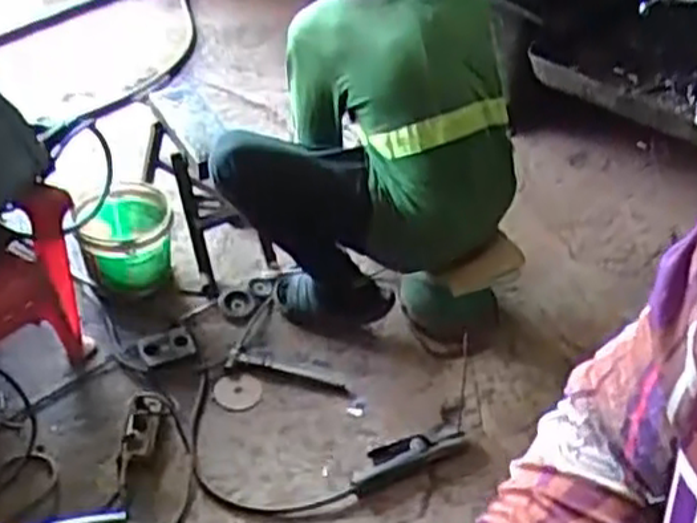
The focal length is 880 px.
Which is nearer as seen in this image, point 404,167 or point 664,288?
point 664,288

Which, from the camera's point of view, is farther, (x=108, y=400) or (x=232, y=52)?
(x=232, y=52)

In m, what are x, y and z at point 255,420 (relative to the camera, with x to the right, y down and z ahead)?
(-0.169, 0.289, 1.604)

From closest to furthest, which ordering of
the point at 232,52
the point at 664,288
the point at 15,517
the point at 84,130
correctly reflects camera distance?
the point at 664,288, the point at 15,517, the point at 84,130, the point at 232,52

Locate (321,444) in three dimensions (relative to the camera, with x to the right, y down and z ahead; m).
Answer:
(-0.047, 0.327, 1.570)

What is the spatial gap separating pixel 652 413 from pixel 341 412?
4.415 feet

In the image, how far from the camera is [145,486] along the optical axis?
148.7 centimetres

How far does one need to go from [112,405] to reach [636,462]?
1.395 metres

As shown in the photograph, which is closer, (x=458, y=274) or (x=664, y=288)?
(x=664, y=288)

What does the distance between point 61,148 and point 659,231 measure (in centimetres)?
132.0

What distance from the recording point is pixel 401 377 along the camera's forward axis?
1.689 meters

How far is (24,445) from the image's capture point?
1.542 m

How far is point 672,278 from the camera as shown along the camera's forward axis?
31.5cm

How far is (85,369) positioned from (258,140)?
621 millimetres

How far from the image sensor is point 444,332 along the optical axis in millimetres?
1717

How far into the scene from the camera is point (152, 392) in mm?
1583

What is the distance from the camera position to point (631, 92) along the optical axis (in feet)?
6.702

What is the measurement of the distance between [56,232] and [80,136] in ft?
0.598

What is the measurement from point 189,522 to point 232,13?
3.762 feet

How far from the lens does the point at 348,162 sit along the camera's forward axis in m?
1.546

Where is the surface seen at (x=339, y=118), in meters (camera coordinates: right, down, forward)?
(-0.017, -0.270, 1.660)

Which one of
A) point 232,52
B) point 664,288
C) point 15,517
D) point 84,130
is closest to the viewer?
point 664,288

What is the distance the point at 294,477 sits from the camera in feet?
4.996
